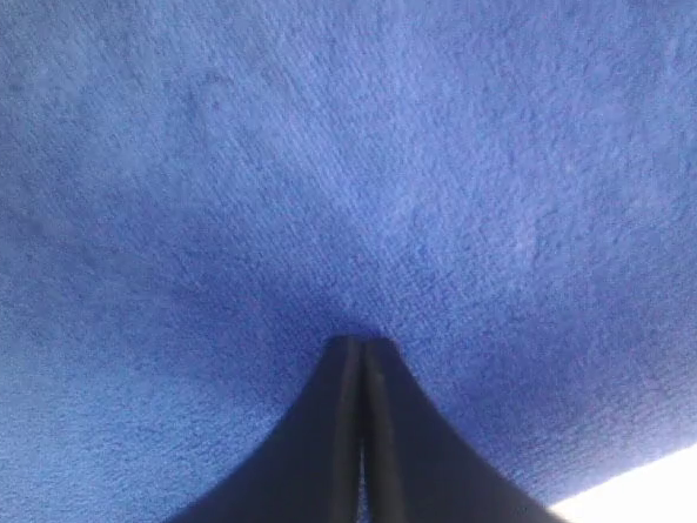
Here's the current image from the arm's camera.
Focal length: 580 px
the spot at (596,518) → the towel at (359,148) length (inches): 4
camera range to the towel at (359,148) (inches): 4
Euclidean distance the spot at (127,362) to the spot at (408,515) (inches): 3
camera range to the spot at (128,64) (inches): 4
